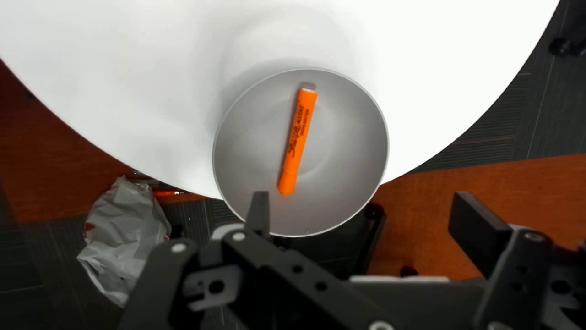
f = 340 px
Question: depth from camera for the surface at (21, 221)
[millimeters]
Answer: The camera is 1099 mm from the surface at (21, 221).

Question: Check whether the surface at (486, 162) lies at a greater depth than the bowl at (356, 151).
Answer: yes

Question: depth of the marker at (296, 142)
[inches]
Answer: About 13.9 in from the camera.

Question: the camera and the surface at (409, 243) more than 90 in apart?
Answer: no

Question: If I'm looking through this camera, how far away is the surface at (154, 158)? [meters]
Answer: About 0.355 m from the camera.

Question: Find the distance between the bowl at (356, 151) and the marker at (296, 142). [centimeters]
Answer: That's roughly 7.0 cm.

